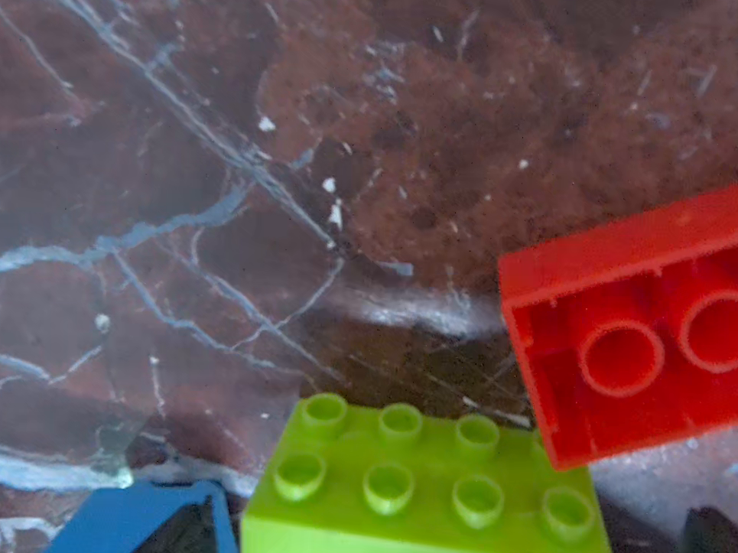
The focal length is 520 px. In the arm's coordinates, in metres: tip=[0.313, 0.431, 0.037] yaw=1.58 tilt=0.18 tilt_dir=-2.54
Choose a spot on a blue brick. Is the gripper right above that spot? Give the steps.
Blue brick: pixel (120, 516)
Going straight down, the gripper lands at: (434, 531)
Gap right in the picture ≈ -0.071 m
Gap up in the picture ≈ -0.012 m, after correcting for the viewing angle (in raw pixels, the point is above the landing spot)
Picture right, in the arm's axes = (cos(yaw), sin(yaw)) = (cos(1.58), sin(1.58)) = (-0.009, 1.000)
Picture up, in the arm's axes = (-sin(yaw), cos(yaw)) = (-1.000, -0.009)
Move = gap right * picture right + gap up * picture up = -0.071 * (-0.009, 1.000) + (-0.012) * (-1.000, -0.009) = (0.013, -0.071) m
New position = tip + move = (0.313, 0.431) + (0.013, -0.071) = (0.326, 0.360) m
Length of the move = sqrt(0.013^2 + (-0.071)^2) = 0.072 m
Lined up (within 0.02 m)? 0.072 >= 0.02, so no
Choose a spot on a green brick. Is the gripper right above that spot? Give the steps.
Green brick: pixel (416, 523)
Going straight down, the gripper lands at: (434, 531)
Gap right in the picture ≈ -0.004 m
Gap up in the picture ≈ 0.004 m
Picture right, in the arm's axes = (cos(yaw), sin(yaw)) = (cos(1.58), sin(1.58)) = (-0.009, 1.000)
Picture up, in the arm's axes = (-sin(yaw), cos(yaw)) = (-1.000, -0.009)
Move = gap right * picture right + gap up * picture up = -0.004 * (-0.009, 1.000) + 0.004 * (-1.000, -0.009) = (-0.004, -0.004) m
New position = tip + move = (0.313, 0.431) + (-0.004, -0.004) = (0.309, 0.427) m
Length of the move = sqrt((-0.004)^2 + (-0.004)^2) = 0.006 m
Lined up (within 0.02 m)? 0.006 < 0.02, so yes
